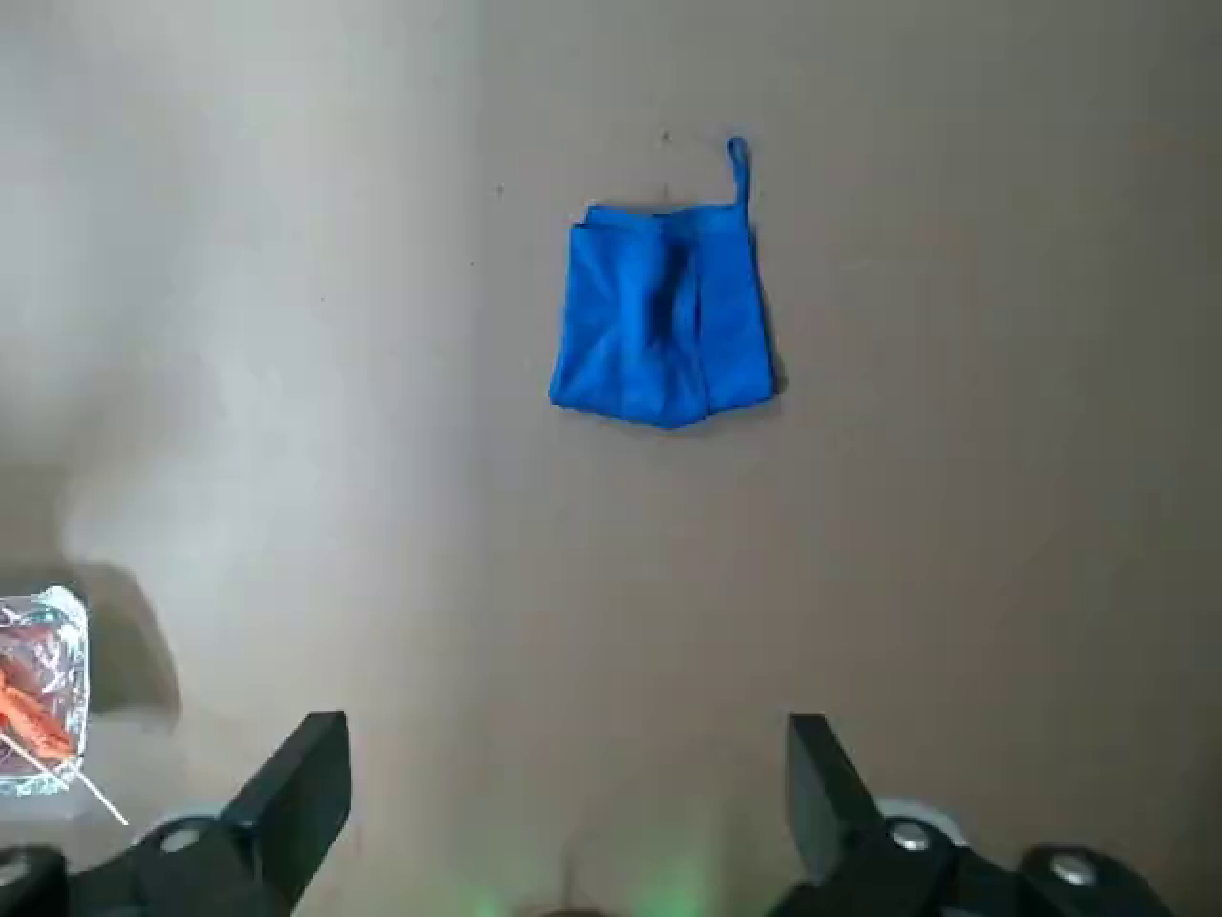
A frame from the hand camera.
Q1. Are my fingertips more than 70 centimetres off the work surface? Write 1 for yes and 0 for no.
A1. 0

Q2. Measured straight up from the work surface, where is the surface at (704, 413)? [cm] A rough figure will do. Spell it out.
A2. two centimetres

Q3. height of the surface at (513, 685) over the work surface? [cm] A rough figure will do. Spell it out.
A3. zero centimetres

